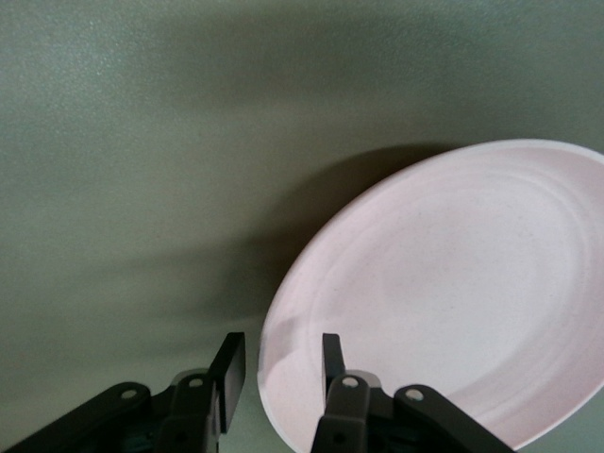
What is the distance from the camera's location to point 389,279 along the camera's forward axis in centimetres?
18.0

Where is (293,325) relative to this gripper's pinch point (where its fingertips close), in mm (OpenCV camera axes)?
(5, -18, 9)

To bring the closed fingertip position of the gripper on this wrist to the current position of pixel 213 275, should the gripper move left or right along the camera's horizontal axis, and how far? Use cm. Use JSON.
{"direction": "left", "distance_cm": 3.2}

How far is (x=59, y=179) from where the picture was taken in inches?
5.55

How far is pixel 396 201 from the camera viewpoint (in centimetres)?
16.2

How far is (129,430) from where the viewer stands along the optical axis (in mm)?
104

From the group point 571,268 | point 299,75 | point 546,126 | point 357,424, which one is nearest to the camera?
point 357,424

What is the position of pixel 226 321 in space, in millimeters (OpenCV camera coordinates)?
(-39, 45, 180)

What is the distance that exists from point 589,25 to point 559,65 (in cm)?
1.6

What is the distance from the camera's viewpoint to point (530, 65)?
0.15m

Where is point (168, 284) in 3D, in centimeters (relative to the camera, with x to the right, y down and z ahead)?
(-6.2, 2.5, 16.7)

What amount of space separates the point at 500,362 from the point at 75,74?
0.25 meters

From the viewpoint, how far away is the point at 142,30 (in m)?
0.12

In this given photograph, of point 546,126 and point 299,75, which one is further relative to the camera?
point 546,126

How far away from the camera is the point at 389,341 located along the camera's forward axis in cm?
19.6

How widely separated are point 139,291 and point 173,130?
7.5 centimetres

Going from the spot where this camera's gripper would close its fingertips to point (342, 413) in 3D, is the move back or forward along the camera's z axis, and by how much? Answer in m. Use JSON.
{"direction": "back", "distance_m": 0.062}

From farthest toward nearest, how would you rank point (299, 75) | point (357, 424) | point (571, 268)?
point (571, 268), point (299, 75), point (357, 424)

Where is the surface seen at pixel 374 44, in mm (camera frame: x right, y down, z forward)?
(26, -70, 138)

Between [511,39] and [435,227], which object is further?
[435,227]

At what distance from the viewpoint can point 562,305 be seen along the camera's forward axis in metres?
0.20

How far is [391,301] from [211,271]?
0.09 meters

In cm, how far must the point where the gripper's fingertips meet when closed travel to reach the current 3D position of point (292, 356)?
1.3

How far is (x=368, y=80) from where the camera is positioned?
0.14 meters

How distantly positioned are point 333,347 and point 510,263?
0.11 metres

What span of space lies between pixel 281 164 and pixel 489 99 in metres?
0.09

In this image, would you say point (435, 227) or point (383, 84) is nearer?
point (383, 84)
